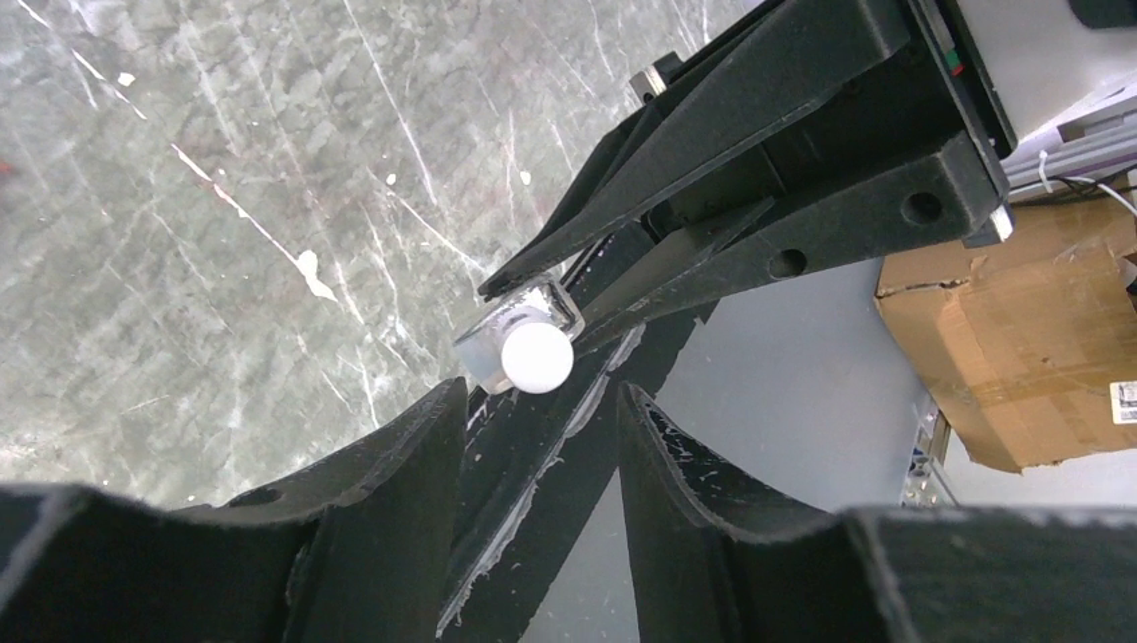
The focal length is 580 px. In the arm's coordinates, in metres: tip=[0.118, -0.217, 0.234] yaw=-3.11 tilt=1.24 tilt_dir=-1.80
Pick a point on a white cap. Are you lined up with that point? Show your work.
White cap: pixel (538, 347)
Spot straight below the gripper: (319, 438)
Gap right in the image ≈ -0.018 m (measured parallel to the ground, though from here the point appears right of the landing spot)
Gap up in the image ≈ 0.006 m
Image right, in the arm's axes = (cos(yaw), sin(yaw)) = (cos(-3.11), sin(-3.11)) = (-1.000, -0.032)
Image up, in the arm's axes = (-sin(yaw), cos(yaw)) = (0.032, -1.000)
Move = gap right * image right + gap up * image up = -0.018 * (-1.000, -0.032) + 0.006 * (0.032, -1.000) = (0.018, -0.005) m
New position = tip + move = (0.118, -0.217) + (0.018, -0.005) = (0.136, -0.222) m
Distance to move = sqrt(0.018^2 + (-0.005)^2) = 0.019 m
Lined up (within 0.02 m)? 0.019 < 0.02, so yes
